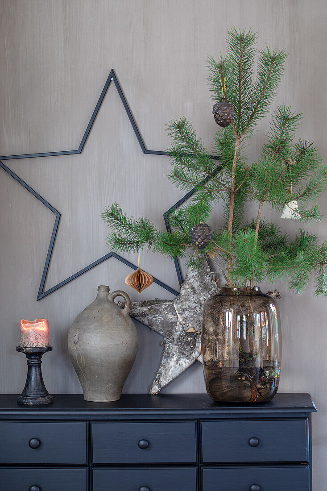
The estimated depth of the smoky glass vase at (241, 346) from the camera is 2.0 m.
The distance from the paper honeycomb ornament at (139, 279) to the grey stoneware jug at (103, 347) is 0.3 m.
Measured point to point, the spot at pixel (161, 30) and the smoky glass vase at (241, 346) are 1.1 m apart.
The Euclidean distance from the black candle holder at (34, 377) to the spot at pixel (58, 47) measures 1.2 m.
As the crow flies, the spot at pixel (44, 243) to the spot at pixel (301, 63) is 1.1 m.
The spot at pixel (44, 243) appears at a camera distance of 2.3 m.
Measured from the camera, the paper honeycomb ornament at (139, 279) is 2.2 m away.
